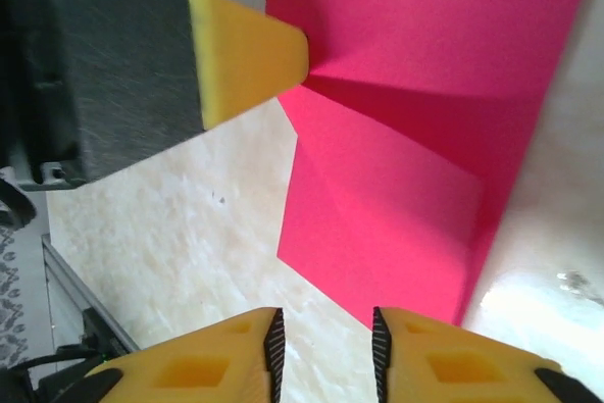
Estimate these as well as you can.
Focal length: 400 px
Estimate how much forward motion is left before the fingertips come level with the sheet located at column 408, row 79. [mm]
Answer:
Roughly 70 millimeters
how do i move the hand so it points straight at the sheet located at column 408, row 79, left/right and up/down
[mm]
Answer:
28 millimeters right, then 42 millimeters up
